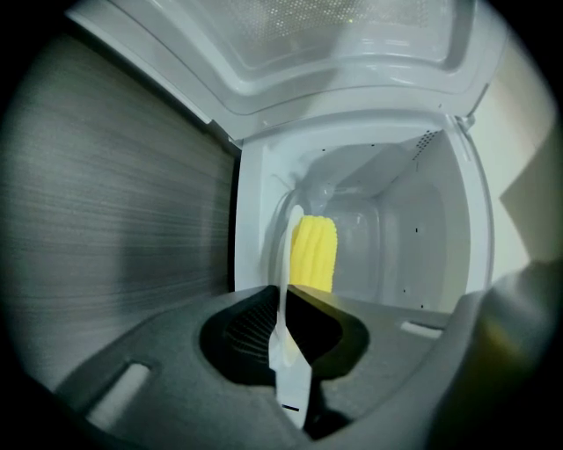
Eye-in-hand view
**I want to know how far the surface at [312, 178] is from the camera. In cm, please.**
approx. 24.1 centimetres

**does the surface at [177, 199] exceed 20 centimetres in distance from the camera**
no

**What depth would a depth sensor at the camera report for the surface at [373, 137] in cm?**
approx. 9.8 centimetres

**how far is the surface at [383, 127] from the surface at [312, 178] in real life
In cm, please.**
approx. 16.1 centimetres

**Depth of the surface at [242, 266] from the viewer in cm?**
approx. 11.6 centimetres

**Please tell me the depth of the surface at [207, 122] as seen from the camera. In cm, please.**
approx. 9.5 centimetres

